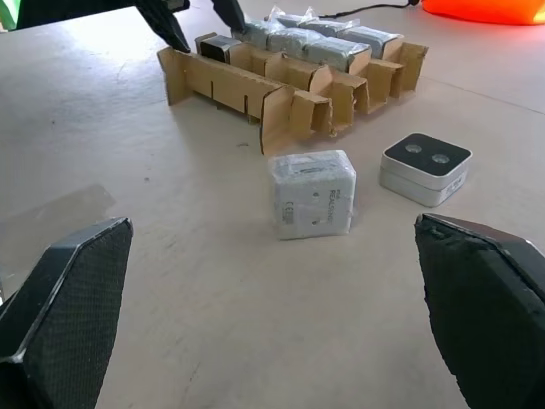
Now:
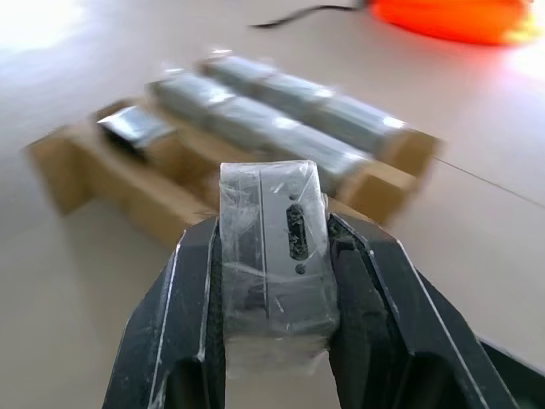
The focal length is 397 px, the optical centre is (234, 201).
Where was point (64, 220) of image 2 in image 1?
[171, 107]
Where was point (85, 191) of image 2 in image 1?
[187, 88]
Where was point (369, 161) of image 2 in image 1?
[370, 55]
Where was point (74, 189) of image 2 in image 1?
[180, 84]
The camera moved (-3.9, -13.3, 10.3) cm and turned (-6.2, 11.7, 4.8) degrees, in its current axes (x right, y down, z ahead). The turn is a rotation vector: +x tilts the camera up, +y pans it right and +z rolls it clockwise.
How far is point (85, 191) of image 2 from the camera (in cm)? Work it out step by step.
Same point in image 1: (187, 88)
Lens distortion: small
With the camera's turn undone = (187, 88) rotated by (6.2, -11.7, -4.8) degrees = (86, 41)
Shift in y = 41 - 191 = -150 px
Pixels from centre = 41 - 201 = -160 px
Depth = (focal length * move down - pixels from centre * move ahead) / shift = (397 * (-13.3) - (-160) * 10.3) / (-150) = (-5280.1 - (-1648)) / (-150) = -3632.1 / (-150) = 24.2 cm
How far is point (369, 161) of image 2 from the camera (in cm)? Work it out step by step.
Same point in image 1: (370, 55)
Lens distortion: small
With the camera's turn undone = (370, 55) rotated by (6.2, -11.7, -4.8) degrees = (274, 4)
Shift in y = 4 - 161 = -157 px
Pixels from centre = 4 - 201 = -197 px
Depth = (focal length * move down - pixels from centre * move ahead) / shift = (397 * (-13.3) - (-197) * 10.3) / (-157) = (-5280.1 - (-2029.1)) / (-157) = -3251 / (-157) = 20.7 cm
